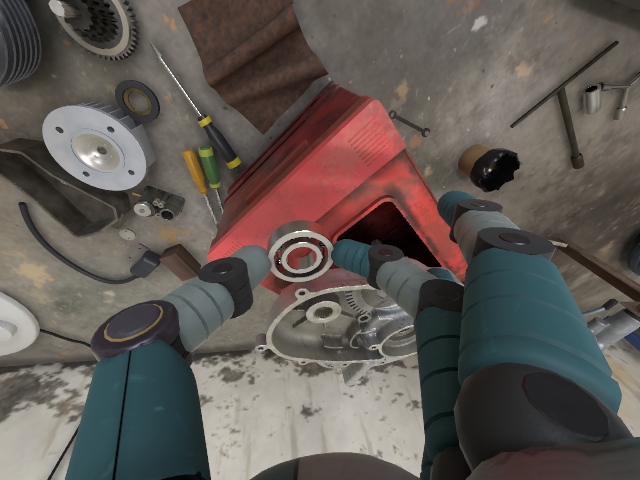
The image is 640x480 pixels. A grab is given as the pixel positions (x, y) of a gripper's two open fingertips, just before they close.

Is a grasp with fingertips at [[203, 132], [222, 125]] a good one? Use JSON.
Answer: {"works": true}

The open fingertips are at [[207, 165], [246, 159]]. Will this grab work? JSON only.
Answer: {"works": false, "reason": "off_balance"}

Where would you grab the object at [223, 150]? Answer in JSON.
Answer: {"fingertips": [[191, 118], [212, 107]]}

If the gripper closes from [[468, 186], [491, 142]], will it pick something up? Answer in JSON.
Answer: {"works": true}

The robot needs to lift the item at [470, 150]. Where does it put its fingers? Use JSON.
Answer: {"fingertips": [[471, 187], [507, 145]]}

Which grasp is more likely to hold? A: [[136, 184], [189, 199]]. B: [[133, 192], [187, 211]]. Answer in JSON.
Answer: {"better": "B", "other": "slips"}

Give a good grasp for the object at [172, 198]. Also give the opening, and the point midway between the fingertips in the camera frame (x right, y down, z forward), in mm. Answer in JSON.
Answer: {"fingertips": [[142, 184], [176, 221]], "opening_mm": 82, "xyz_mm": [-288, -65, 428]}

